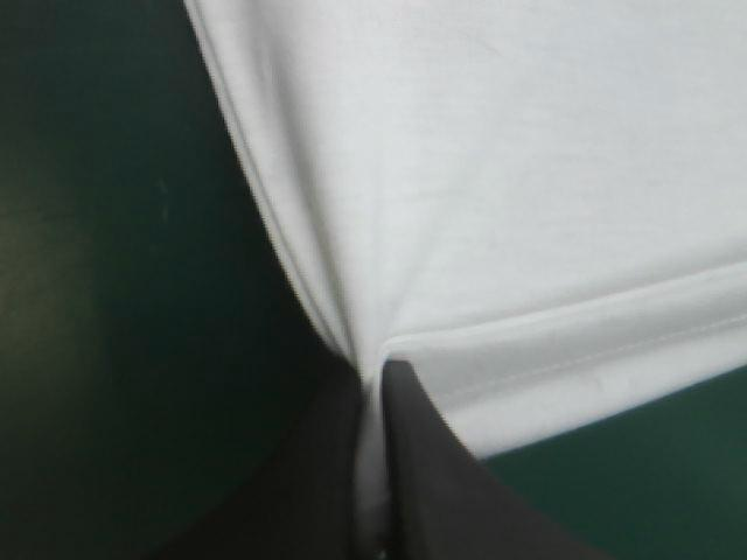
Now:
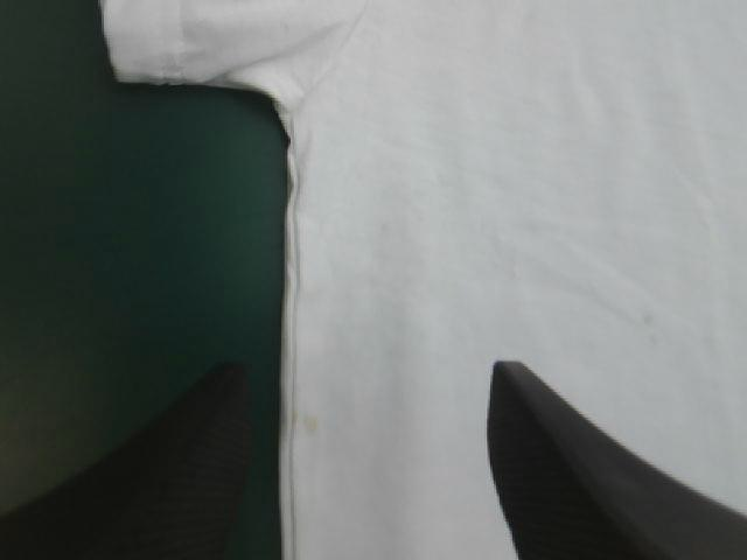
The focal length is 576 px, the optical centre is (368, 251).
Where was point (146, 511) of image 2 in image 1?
on the gripper
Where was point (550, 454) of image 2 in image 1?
on the gripper
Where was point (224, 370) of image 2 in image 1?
on the gripper
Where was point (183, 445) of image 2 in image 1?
on the gripper
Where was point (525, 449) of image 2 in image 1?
on the gripper
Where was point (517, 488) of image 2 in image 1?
on the gripper
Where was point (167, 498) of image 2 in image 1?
on the gripper
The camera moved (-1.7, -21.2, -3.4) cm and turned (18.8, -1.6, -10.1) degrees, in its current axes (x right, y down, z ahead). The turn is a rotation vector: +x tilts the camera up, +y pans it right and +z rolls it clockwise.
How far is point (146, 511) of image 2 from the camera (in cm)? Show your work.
Same point in image 1: it moves with the camera, so can't triangulate
Depth ≈ 6.9 cm
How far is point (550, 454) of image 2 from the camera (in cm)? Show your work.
Same point in image 1: it moves with the camera, so can't triangulate
Depth ≈ 8.6 cm
